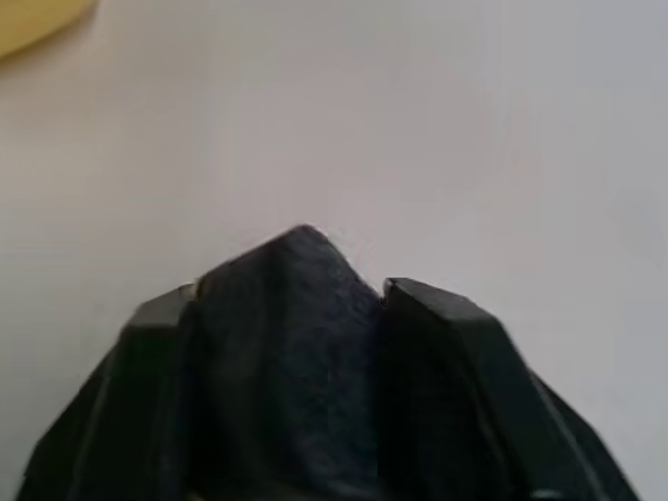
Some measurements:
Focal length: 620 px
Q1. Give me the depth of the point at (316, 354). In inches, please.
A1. 3

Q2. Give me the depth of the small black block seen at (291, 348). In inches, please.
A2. 3

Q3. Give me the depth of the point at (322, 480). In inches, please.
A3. 3

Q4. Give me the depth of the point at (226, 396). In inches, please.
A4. 3

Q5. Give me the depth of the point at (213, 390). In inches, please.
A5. 3

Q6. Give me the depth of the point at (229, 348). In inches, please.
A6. 3

